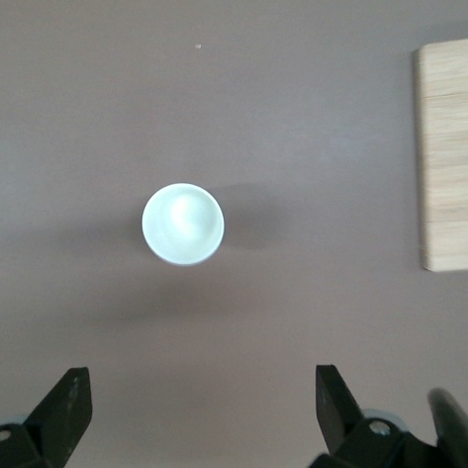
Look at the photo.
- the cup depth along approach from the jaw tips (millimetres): 268
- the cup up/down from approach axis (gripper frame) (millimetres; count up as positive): 47
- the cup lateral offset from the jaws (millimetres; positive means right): -37
